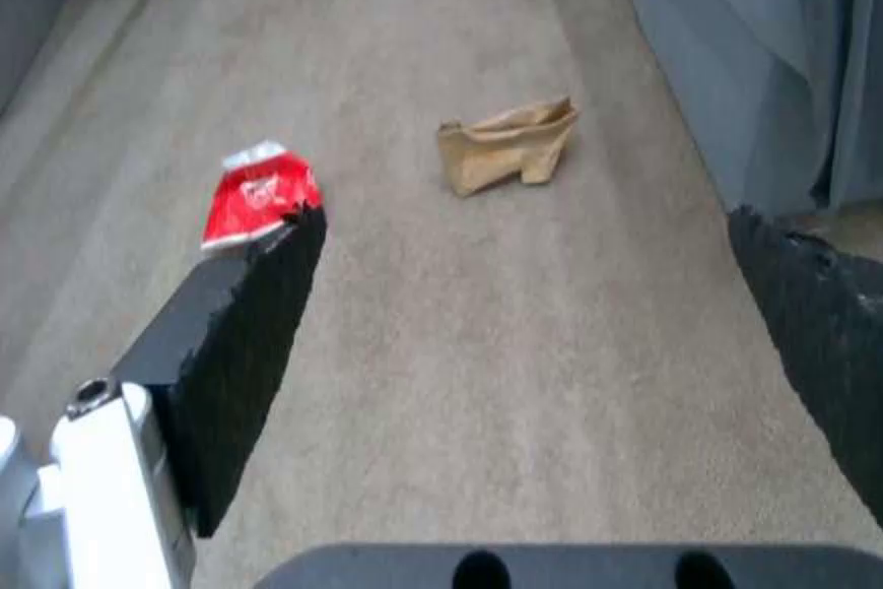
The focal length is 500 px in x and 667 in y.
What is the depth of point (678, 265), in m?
0.556
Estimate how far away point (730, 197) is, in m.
0.570
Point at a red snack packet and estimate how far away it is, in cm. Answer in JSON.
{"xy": [265, 184], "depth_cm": 67.8}
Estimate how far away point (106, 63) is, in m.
1.051
